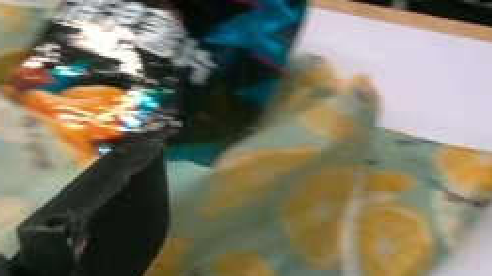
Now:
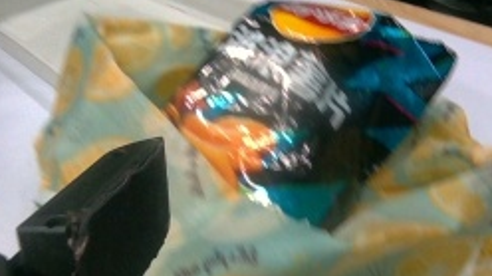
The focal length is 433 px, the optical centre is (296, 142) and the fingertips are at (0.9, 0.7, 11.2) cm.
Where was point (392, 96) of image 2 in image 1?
[254, 50]
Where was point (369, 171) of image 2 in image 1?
[245, 133]
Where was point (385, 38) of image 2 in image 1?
out of view
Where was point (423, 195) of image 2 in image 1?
[291, 122]
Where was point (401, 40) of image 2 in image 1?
out of view
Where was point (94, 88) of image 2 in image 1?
out of view
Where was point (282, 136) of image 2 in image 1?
[141, 97]
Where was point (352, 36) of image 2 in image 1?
out of view
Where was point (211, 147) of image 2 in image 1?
[58, 120]
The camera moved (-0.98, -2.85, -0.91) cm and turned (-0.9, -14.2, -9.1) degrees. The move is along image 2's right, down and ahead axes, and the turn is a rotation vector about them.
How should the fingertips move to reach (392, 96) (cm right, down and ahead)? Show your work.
In image 1: (254, 50)
Lens distortion: small
Without the rotation = (254, 50) rotated by (0.9, 14.2, 9.1) degrees = (378, 45)
Disparity in y = 45 - 96 = -51 px
Pixels from centre = 45 - 142 = -97 px
Depth = (focal length * move down - pixels from centre * move ahead) / disparity = (433 * (-2.85) - (-97) * (-0.91)) / (-51) = (-1234.05 - 88.27) / (-51) = -1322.32 / (-51) = 25.9 cm
Right of the camera = (x - centre x) * depth / focal length = (392 - 296) * 25.9 / 433 = 5.7 cm
Down from the camera = (y - centre y) * depth / focal length = (96 - 142) * 25.9 / 433 = -2.8 cm
From the fingertips = (right, down, depth) - fingertips = (5.7, -2.8, 25.9) - (0.9, 0.7, 11.2) = (4.8, -3.5, 14.7) cm
Between the fingers? no
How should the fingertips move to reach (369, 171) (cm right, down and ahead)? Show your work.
In image 1: (245, 133)
Lens distortion: small
Without the rotation = (245, 133) rotated by (0.9, 14.2, 9.1) degrees = (355, 127)
Disparity in y = 127 - 171 = -44 px
Pixels from centre = 127 - 142 = -15 px
Depth = (focal length * move down - pixels from centre * move ahead) / disparity = (433 * (-2.85) - (-15) * (-0.91)) / (-44) = (-1234.05 - 13.65) / (-44) = -1247.7 / (-44) = 28.4 cm
Right of the camera = (x - centre x) * depth / focal length = (369 - 296) * 28.4 / 433 = 4.8 cm
Down from the camera = (y - centre y) * depth / focal length = (171 - 142) * 28.4 / 433 = 1.9 cm
From the fingertips = (right, down, depth) - fingertips = (4.8, 1.9, 28.4) - (0.9, 0.7, 11.2) = (3.9, 1.2, 17.2) cm
Between the fingers? no
